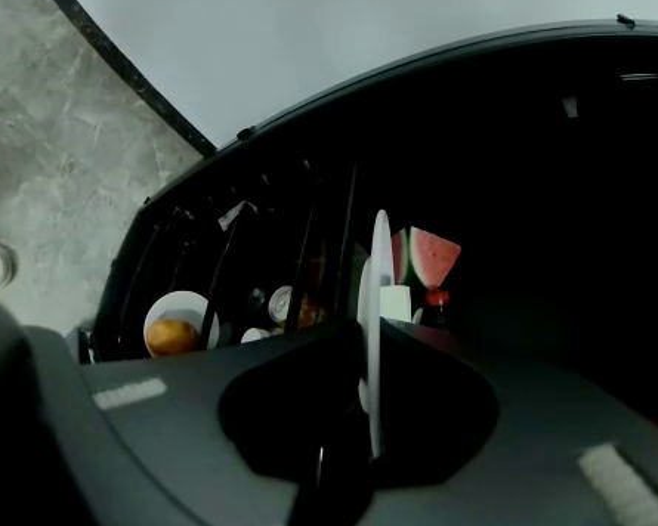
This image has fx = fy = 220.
Query: Of the spot at (283, 64) and the watermelon slice near (433, 254), is the latter farther from the camera?
Result: No
Query: The spot at (454, 43) or the spot at (212, 98), farther from camera?
Result: spot at (212, 98)
Query: How far into the scene is the spot at (175, 302), counting from the camera? (Unit: millimetres)
Result: 397
Query: What distance separates the spot at (256, 105) from the watermelon slice near (433, 254)? (Unit: millimetres)
Result: 574
